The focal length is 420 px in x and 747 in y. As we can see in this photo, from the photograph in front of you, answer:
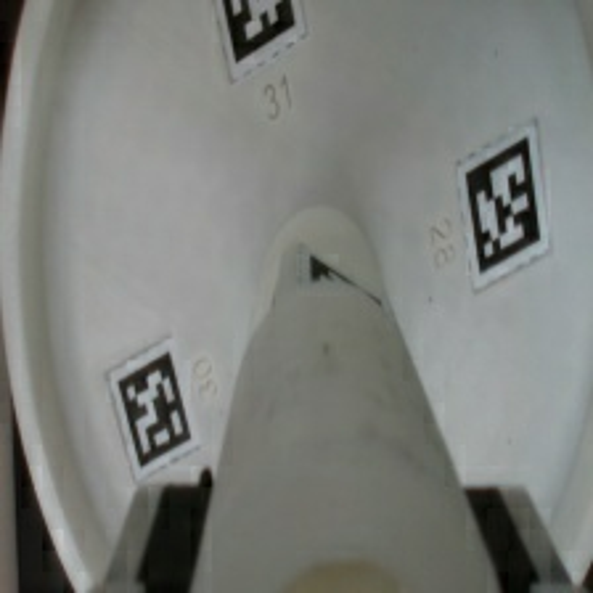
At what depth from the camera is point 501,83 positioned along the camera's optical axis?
0.431 feet

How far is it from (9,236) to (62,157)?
21 mm

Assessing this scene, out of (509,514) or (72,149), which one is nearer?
(509,514)

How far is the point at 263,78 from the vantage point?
0.438ft

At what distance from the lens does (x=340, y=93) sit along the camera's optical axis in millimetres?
133

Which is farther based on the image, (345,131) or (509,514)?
(345,131)

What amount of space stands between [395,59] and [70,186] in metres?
0.109

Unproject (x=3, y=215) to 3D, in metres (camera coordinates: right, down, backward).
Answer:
(-0.093, -0.013, -0.131)

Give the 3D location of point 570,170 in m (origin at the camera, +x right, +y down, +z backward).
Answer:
(0.087, -0.022, -0.135)

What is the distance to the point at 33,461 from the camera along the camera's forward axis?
0.145m

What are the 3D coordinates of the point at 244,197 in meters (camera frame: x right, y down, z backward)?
(-0.019, -0.018, -0.139)

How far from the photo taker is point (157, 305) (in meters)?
0.146

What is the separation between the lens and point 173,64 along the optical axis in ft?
0.438

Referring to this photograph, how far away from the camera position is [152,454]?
154 mm

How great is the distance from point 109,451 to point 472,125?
0.141 metres

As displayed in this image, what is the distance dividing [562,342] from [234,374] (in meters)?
0.113

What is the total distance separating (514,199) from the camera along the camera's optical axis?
137 millimetres

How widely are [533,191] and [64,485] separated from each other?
0.560 ft

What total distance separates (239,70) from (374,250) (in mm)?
55

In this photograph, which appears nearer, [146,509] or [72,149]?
[146,509]

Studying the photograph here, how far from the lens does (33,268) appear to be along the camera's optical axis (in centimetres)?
13.9
